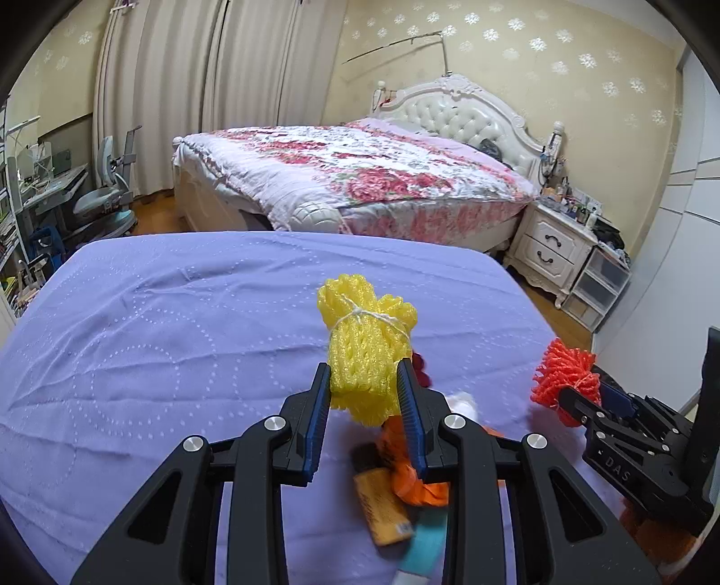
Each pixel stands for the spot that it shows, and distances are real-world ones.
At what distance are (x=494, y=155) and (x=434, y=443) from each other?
2180 mm

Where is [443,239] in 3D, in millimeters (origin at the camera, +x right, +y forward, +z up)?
(278, 930, 222)

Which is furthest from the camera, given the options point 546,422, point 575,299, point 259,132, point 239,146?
point 575,299

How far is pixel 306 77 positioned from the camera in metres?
2.14

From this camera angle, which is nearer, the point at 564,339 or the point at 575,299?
the point at 564,339

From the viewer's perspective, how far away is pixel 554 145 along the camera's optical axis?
139.2cm

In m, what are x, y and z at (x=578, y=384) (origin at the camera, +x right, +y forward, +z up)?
(0.170, 0.163, -0.064)

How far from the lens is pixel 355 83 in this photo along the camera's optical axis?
244.5 centimetres

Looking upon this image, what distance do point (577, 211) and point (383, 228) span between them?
1.69 m

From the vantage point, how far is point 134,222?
1479mm

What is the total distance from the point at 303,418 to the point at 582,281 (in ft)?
6.50

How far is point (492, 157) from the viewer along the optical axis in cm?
167.3

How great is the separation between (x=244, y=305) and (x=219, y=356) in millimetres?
68

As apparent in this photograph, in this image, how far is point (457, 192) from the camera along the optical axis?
865 mm

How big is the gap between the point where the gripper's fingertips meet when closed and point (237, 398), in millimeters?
117

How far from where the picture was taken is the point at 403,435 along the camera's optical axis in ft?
0.48

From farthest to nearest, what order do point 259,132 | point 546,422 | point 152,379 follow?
1. point 259,132
2. point 546,422
3. point 152,379

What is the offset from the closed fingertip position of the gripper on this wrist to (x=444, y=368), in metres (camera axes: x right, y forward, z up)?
(0.074, 0.111, -0.026)

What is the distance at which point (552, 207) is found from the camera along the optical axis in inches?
57.35

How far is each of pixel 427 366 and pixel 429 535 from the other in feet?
0.49

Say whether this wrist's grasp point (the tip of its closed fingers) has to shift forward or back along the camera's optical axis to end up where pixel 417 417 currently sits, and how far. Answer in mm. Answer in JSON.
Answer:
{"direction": "back", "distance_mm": 50}

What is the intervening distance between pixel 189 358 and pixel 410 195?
66.6 centimetres

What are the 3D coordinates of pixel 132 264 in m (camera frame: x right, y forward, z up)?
(-0.318, 0.278, 0.053)

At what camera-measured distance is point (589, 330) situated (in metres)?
1.43

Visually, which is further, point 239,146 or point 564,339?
point 564,339

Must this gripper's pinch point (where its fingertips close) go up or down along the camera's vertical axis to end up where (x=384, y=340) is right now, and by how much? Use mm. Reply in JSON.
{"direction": "up", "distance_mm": 18}

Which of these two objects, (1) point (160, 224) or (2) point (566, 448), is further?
(1) point (160, 224)
